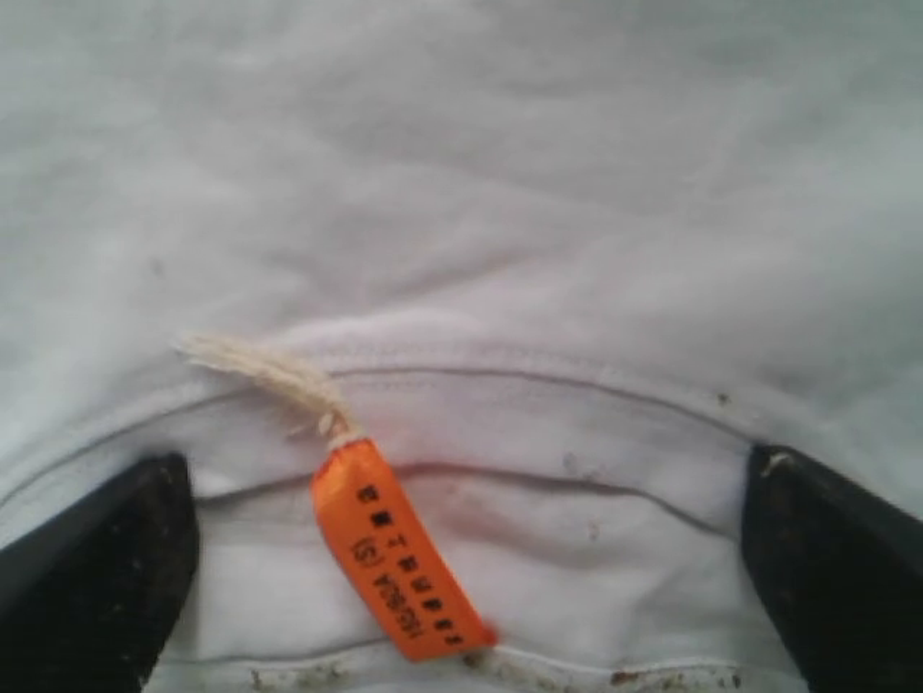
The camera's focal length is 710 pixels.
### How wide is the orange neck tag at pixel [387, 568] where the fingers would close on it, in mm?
Approx. 13 millimeters

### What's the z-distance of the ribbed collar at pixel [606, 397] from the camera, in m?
Approx. 0.118 meters

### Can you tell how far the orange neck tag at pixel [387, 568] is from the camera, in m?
Approx. 0.110 meters

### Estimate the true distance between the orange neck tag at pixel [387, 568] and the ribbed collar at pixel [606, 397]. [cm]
Approx. 4.4 centimeters

